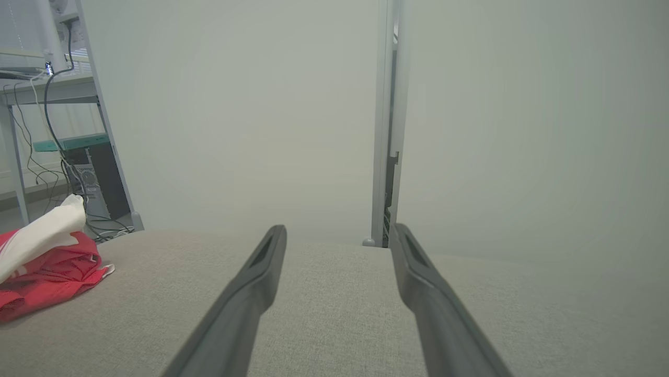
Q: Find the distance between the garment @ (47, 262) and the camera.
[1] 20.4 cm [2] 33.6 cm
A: [2]
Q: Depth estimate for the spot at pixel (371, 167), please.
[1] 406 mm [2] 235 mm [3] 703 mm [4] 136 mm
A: [3]
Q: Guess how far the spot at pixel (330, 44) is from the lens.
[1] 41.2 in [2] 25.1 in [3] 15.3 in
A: [2]
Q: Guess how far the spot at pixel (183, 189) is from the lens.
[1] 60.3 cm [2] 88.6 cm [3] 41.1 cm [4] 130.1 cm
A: [2]
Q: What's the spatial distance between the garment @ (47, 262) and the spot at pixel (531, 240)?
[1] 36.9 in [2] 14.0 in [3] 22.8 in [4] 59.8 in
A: [1]
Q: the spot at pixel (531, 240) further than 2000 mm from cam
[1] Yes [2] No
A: [2]
